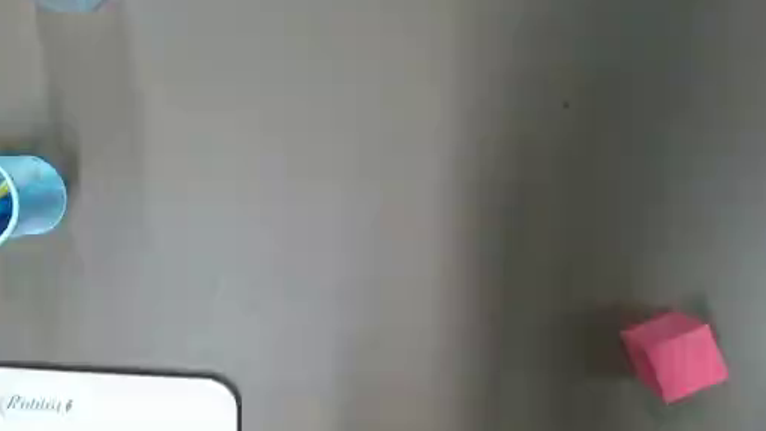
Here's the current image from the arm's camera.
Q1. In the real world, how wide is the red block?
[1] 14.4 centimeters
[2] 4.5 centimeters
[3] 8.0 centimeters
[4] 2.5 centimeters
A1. [3]

